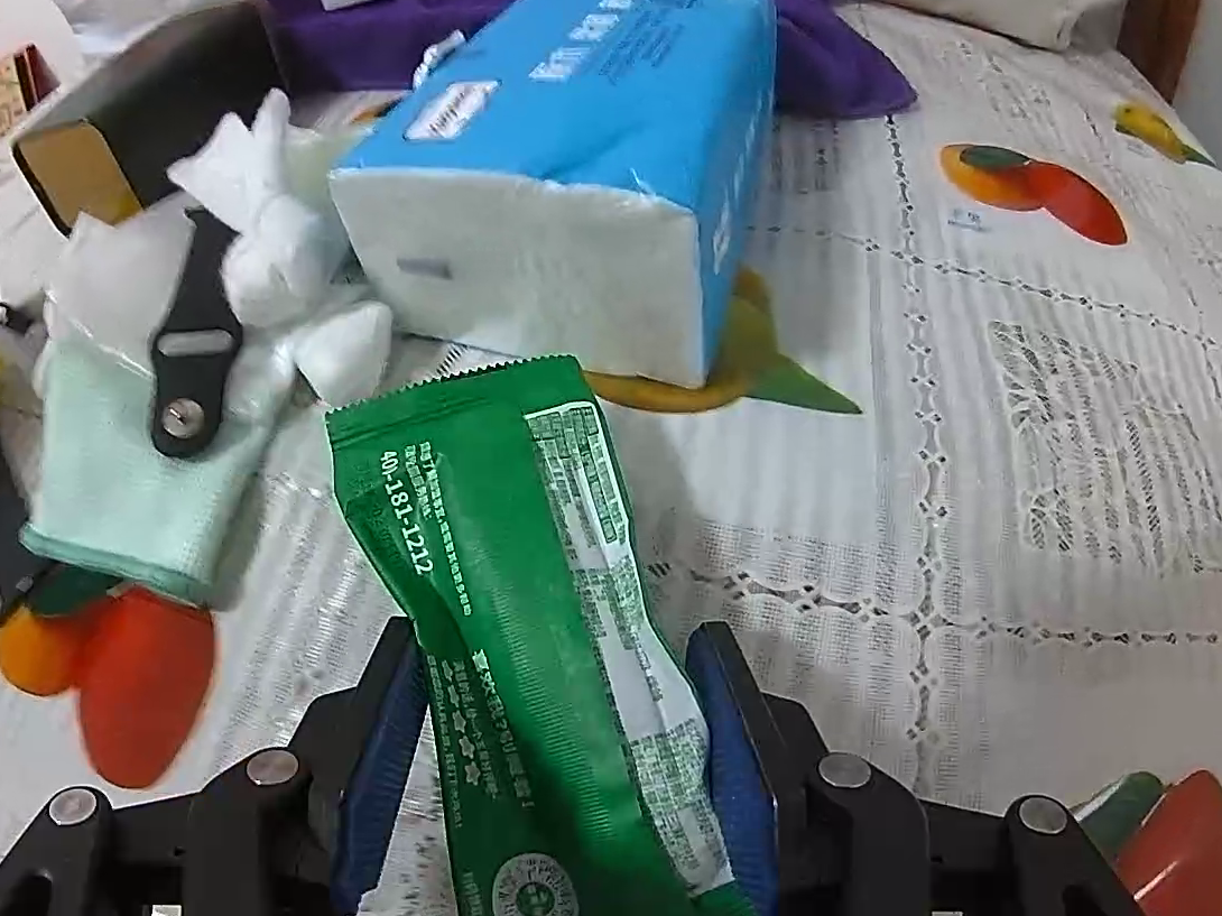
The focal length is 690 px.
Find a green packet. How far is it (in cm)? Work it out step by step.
Pixel: (479, 490)
Opposite edges: (432, 720), (666, 648)
Apparent size = sqrt((666 - 432)**2 + (720 - 648)**2) = 245 px
Actual size ~ 3.9 cm
Depth = focal length * actual size / apparent size = 690 * 3.9 / 245 = 11.0 cm
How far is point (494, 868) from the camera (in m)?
0.090
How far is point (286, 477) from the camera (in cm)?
16.2
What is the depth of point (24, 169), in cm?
22.6
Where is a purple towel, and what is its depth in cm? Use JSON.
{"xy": [834, 75], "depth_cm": 22.5}
